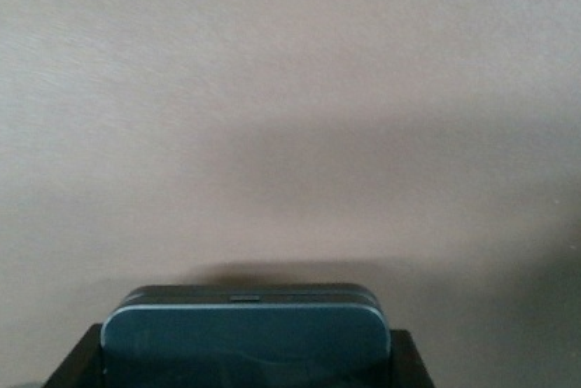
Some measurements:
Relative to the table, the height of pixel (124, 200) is 0.0 cm.
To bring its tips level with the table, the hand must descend 2.1 cm.
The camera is 18.0 cm above the table.
